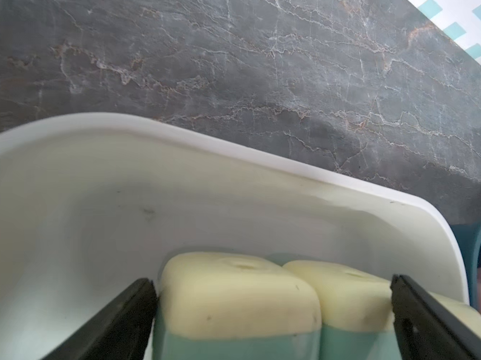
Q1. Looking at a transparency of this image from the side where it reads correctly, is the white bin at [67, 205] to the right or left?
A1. left

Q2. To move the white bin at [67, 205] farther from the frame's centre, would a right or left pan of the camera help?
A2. right

